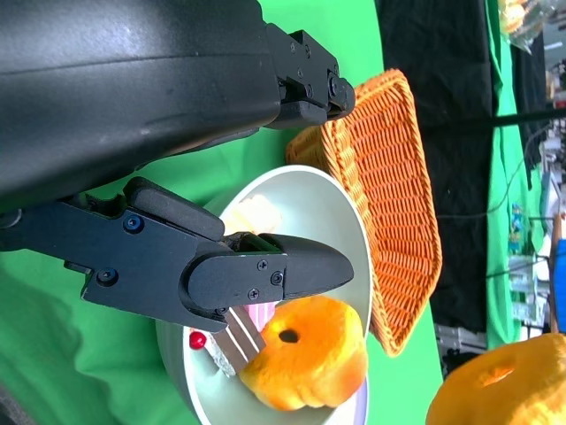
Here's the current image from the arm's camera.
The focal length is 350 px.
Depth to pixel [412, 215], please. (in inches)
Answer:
Depth: 18.9 in.
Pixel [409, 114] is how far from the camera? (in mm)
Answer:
I'd estimate 428 mm.
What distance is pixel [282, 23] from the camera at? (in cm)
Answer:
Its depth is about 37.2 cm.
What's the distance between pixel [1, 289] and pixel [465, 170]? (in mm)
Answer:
Around 894 mm, point to point.
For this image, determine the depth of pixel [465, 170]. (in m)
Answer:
Estimated at 0.845 m.
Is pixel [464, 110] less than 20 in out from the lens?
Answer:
Nope.
